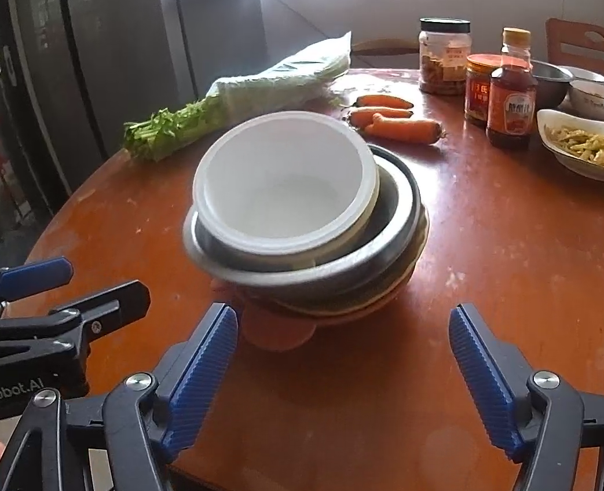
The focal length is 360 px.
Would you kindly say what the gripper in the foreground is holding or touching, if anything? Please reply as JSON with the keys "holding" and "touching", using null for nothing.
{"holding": null, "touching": null}
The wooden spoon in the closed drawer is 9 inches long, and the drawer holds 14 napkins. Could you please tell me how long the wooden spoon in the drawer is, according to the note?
9 inches
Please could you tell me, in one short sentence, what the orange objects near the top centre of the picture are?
They are carrots.
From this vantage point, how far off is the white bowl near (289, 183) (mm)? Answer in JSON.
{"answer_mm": 250}
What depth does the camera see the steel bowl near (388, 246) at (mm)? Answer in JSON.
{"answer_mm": 181}
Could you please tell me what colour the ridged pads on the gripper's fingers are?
Dark blue
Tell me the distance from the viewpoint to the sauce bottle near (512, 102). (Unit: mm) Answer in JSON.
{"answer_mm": 342}
